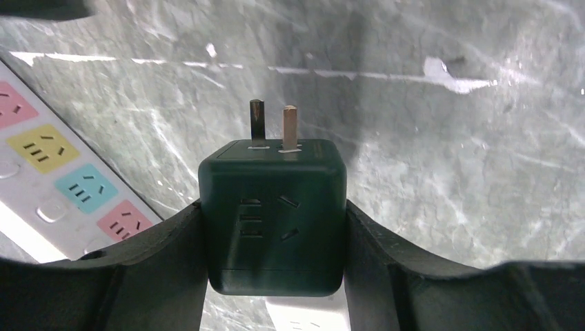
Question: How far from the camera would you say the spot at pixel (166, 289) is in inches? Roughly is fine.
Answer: 3

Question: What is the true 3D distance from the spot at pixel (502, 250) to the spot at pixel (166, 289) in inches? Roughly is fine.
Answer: 8

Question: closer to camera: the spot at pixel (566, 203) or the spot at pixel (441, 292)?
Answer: spot at pixel (441, 292)

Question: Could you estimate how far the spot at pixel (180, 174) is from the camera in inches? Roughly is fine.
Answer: 9

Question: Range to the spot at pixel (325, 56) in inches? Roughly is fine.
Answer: 6

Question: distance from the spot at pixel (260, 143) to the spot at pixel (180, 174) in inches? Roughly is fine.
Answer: 5

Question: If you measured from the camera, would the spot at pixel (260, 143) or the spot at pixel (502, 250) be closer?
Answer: spot at pixel (260, 143)

